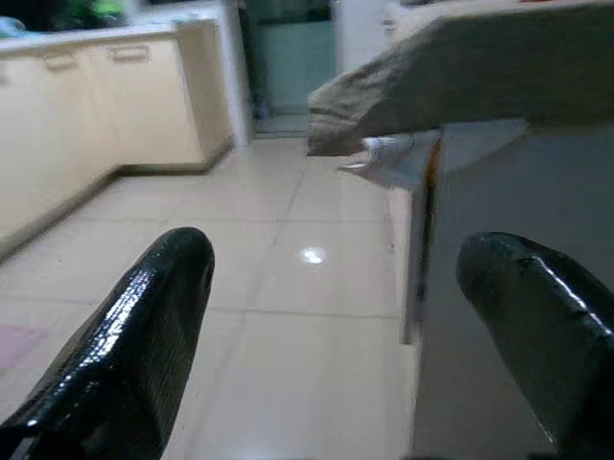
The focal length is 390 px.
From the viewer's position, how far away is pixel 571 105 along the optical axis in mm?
307

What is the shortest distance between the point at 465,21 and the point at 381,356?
0.750 metres

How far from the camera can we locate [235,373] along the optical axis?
0.884m

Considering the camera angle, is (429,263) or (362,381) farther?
(362,381)

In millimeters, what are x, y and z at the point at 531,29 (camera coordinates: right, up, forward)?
(172, 151, 290)

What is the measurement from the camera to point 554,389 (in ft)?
0.232

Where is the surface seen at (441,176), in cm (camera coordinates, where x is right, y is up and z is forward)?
(13.3, 4.9, 37.7)

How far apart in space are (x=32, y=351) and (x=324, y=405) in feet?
2.376

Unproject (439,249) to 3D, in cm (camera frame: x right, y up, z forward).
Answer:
(14.6, -2.5, 41.8)

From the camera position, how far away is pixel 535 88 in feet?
0.996

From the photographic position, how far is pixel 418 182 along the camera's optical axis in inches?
14.02

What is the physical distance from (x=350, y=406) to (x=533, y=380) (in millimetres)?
800

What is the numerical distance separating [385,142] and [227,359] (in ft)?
2.462

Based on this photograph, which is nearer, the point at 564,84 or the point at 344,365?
the point at 564,84

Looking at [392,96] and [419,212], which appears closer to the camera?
[392,96]

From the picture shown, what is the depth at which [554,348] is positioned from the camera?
0.069 metres

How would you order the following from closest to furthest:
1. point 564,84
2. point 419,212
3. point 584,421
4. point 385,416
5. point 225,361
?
point 584,421 < point 564,84 < point 419,212 < point 385,416 < point 225,361

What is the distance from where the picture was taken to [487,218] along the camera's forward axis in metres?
0.389

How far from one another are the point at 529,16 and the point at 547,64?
0.039m

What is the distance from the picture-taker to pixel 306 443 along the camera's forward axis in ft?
2.427

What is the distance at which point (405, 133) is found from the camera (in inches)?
13.41

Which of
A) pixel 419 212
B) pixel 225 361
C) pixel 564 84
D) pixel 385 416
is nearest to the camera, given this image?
pixel 564 84
